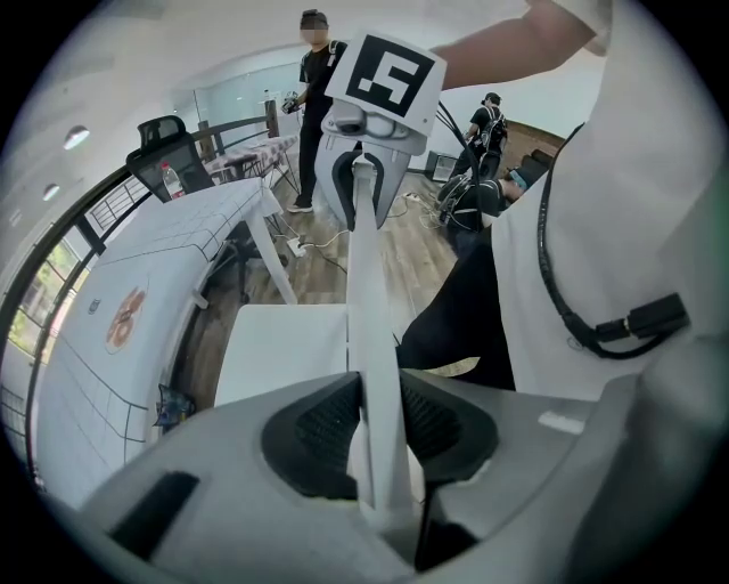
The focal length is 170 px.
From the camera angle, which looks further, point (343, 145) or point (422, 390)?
point (343, 145)

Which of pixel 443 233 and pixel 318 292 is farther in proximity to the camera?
pixel 443 233

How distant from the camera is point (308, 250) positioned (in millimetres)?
1382

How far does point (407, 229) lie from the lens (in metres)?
1.672

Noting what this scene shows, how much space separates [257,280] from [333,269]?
58.1cm

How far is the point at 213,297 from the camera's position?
1028 millimetres

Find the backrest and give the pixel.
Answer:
(371, 295)

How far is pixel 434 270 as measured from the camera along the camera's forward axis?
1.343 meters

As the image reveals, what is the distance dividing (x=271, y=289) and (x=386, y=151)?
1220mm

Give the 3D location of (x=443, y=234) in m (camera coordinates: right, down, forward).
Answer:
(0.779, -0.580, 1.683)

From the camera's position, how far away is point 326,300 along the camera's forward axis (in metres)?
1.108

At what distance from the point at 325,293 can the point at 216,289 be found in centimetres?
87.2

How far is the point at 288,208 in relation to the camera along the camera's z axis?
1.787 meters

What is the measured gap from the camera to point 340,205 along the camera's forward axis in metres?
0.194

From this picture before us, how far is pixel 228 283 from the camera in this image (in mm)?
1113

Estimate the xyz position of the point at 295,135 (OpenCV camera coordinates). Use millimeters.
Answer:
(-791, -1659, 1396)

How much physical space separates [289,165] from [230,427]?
145.93 inches

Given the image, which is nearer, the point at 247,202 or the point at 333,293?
the point at 247,202
